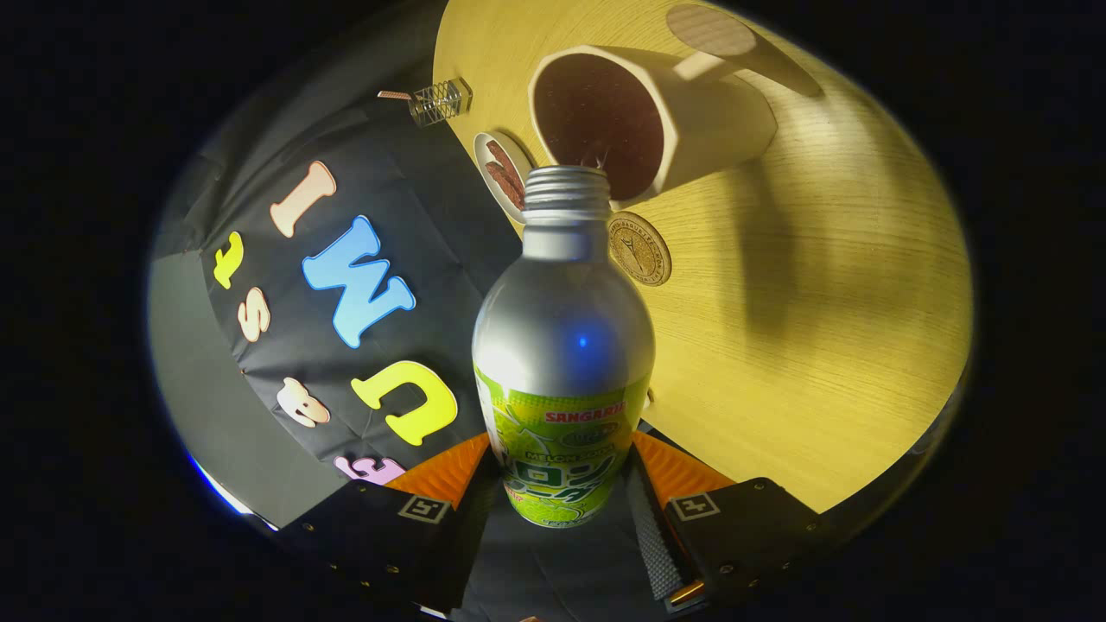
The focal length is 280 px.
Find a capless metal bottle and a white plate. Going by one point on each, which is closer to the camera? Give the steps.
Capless metal bottle: pixel (562, 335), depth ≈ 7.7 cm
White plate: pixel (512, 149), depth ≈ 31.8 cm
Depths: 7.7 < 31.8
Closer to the camera: capless metal bottle
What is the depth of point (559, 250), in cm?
8.3
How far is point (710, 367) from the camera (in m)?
0.30
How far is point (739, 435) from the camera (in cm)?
30.9
